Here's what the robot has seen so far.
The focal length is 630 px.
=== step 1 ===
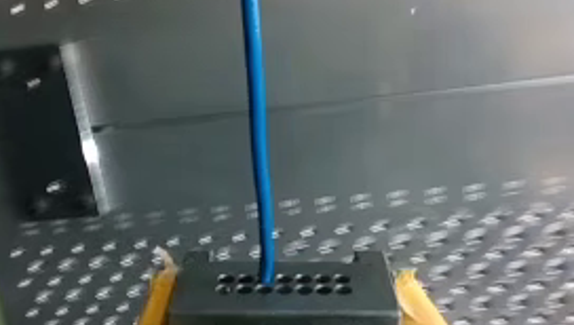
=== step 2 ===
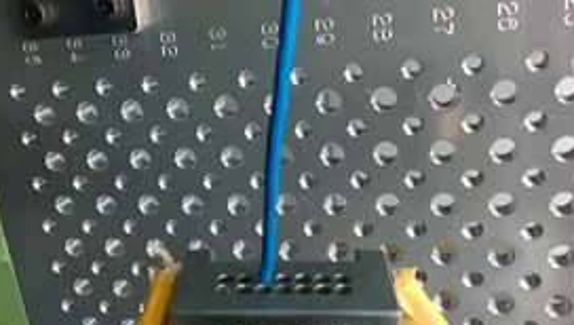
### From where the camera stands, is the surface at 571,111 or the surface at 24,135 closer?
surface at 571,111

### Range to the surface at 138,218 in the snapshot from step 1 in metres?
0.368

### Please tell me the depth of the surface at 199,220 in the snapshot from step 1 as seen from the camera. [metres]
0.364

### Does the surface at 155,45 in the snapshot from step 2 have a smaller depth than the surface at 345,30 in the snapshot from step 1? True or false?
true

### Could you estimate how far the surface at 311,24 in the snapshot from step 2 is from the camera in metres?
0.227

